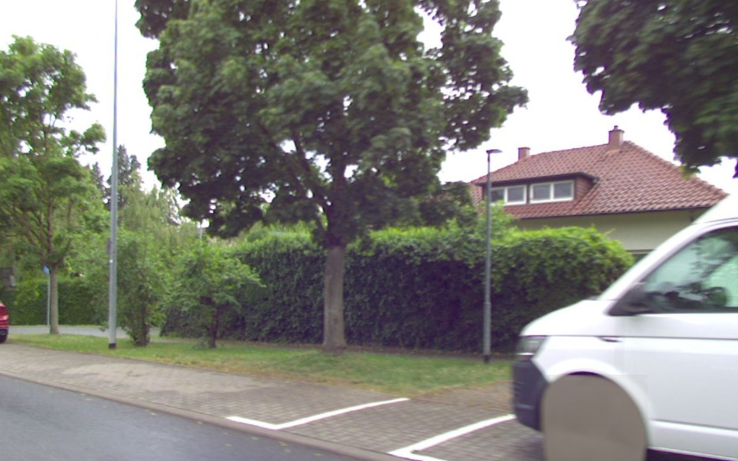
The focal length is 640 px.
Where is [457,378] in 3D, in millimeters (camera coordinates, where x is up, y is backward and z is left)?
(-2225, -9743, -1375)

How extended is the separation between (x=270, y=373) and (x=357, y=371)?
1.42m

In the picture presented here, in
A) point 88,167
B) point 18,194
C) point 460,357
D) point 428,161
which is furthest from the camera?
point 88,167

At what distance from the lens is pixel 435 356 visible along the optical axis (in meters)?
14.1

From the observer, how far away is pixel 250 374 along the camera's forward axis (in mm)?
10382

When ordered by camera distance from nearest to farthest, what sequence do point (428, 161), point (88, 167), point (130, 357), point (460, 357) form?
point (428, 161) < point (130, 357) < point (460, 357) < point (88, 167)

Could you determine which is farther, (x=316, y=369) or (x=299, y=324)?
(x=299, y=324)

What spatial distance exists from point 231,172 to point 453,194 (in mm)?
4054

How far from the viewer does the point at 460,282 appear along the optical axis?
48.4 feet

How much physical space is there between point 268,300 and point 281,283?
41.4 inches

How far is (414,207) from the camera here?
9.11 metres

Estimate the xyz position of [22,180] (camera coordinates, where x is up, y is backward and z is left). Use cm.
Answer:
(134, -1774, 966)

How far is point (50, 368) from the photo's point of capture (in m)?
10.9

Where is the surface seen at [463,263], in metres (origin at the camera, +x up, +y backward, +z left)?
(-0.73, -14.50, -2.14)

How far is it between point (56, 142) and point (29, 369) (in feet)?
36.9

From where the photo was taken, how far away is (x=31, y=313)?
32.0 meters

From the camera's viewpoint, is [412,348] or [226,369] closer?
[226,369]

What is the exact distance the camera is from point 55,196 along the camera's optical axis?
1880 centimetres

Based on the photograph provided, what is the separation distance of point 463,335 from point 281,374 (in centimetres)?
600

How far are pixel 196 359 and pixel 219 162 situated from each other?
14.0 ft

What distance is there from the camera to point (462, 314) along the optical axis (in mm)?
15167

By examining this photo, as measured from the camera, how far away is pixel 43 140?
66.6 ft

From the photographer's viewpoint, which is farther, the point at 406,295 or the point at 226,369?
the point at 406,295
